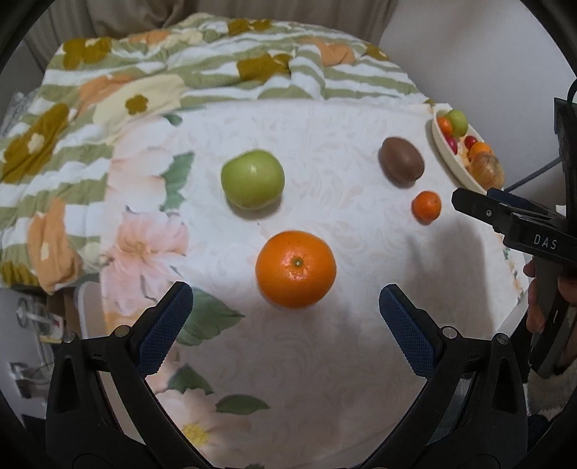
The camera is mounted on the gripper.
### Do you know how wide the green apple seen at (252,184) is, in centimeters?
5.0

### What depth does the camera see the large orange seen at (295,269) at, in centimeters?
14.3

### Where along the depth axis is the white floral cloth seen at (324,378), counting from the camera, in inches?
6.0

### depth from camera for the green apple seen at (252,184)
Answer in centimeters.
16.4

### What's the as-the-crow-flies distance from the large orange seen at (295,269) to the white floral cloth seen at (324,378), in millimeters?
106

